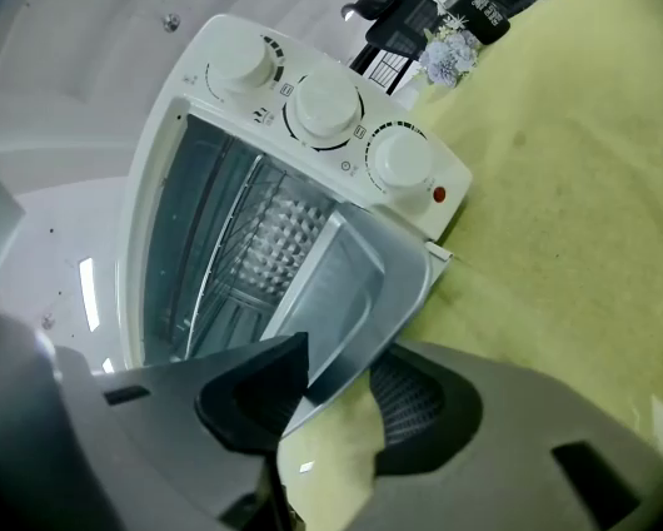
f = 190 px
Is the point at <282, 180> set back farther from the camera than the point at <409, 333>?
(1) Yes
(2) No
(1)
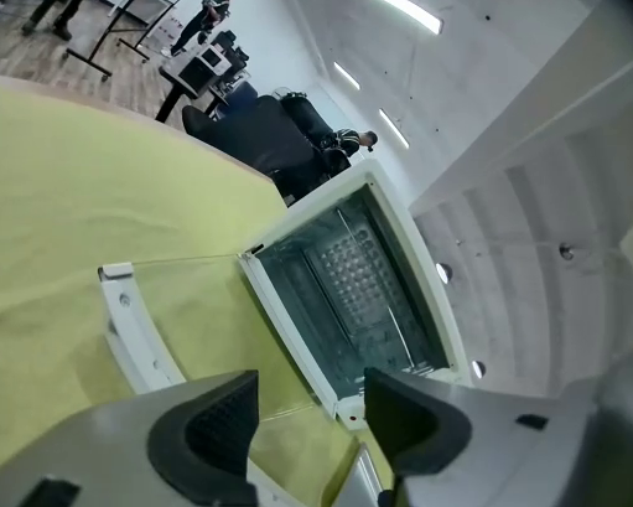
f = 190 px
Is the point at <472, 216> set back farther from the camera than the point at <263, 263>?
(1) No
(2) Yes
(2)
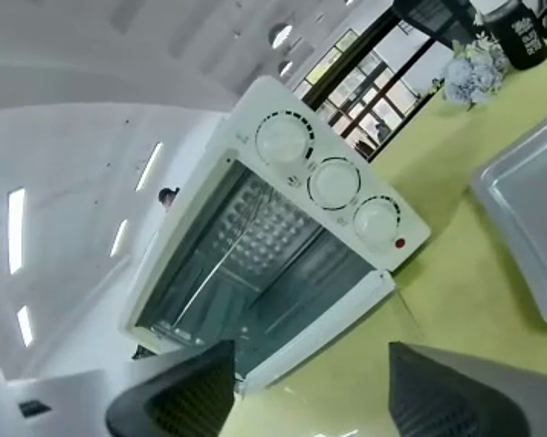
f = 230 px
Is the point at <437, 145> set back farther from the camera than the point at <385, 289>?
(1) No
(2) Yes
(2)
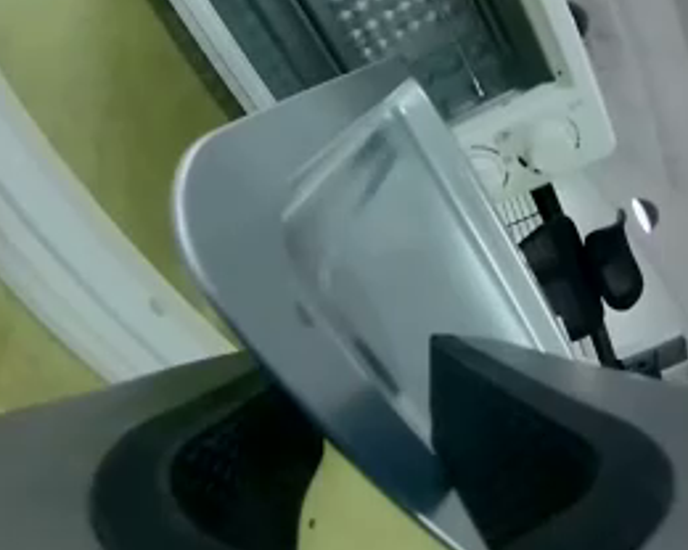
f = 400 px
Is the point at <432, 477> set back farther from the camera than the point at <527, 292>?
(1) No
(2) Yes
(1)
